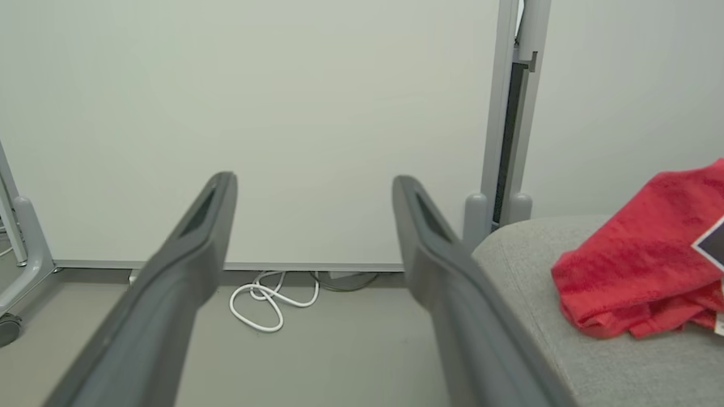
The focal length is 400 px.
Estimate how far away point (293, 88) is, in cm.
70.0
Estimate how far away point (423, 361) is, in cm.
69.6
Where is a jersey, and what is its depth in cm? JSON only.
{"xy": [718, 243], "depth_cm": 25.3}
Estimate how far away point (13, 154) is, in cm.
81.0
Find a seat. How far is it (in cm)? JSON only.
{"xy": [686, 396], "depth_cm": 23.4}
